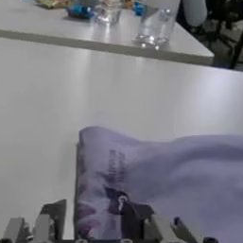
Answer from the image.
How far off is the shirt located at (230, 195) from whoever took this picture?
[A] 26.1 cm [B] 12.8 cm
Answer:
[A] 26.1 cm
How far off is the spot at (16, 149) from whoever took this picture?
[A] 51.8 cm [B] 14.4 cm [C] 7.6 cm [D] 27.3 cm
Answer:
[D] 27.3 cm
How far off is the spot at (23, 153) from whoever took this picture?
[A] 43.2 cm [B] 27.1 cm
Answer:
[B] 27.1 cm
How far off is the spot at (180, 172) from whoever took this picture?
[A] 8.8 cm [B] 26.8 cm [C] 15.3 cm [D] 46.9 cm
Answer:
[B] 26.8 cm
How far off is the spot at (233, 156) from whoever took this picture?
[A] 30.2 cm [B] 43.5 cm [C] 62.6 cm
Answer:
[A] 30.2 cm
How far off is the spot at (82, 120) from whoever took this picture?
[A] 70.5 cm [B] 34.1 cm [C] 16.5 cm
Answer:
[B] 34.1 cm
